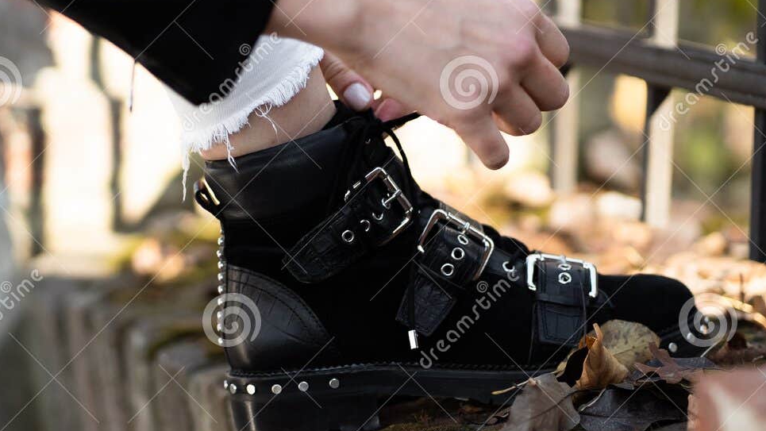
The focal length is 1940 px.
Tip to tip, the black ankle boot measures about 0.266 m.
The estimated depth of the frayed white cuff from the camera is 1.016 m.
